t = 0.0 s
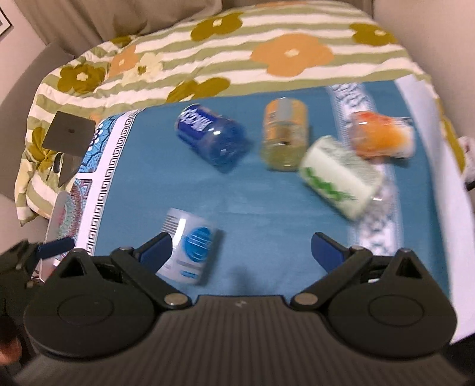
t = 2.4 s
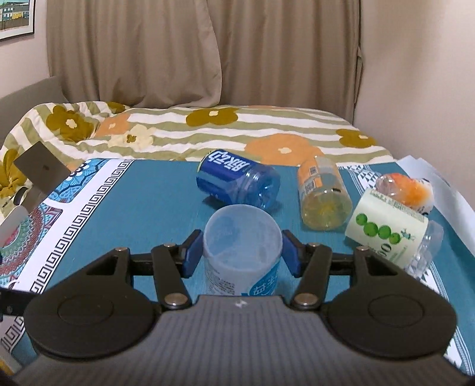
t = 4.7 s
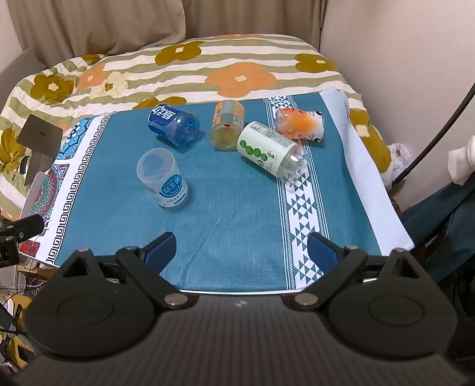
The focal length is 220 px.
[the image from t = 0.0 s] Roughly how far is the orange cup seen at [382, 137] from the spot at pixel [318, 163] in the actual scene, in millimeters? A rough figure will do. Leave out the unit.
95

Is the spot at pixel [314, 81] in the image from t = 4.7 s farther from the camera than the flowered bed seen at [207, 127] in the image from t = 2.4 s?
no

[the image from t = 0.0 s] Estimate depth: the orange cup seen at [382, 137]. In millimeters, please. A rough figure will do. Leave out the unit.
225

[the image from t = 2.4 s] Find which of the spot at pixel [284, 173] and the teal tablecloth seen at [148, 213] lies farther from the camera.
spot at pixel [284, 173]

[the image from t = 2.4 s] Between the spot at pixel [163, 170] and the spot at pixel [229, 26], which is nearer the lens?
spot at pixel [163, 170]

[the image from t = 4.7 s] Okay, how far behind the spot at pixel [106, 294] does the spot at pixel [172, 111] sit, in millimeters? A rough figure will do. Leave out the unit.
325

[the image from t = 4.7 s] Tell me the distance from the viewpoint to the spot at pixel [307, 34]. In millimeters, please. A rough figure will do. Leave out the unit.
1217

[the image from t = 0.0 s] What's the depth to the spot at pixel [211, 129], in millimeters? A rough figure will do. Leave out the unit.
272

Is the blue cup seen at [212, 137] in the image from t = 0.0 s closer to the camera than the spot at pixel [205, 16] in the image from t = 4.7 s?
yes

